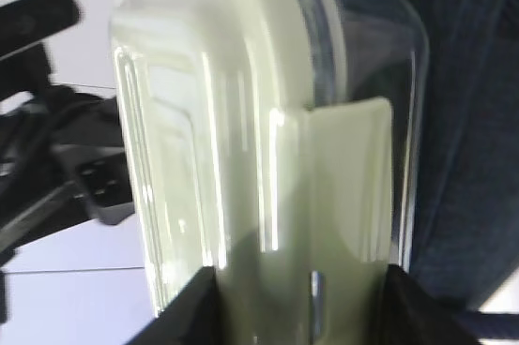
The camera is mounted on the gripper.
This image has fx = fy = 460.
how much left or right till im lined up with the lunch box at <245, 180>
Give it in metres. From here, 0.011 metres left.
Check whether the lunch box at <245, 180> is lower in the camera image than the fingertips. No.
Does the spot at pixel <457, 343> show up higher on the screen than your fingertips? No.
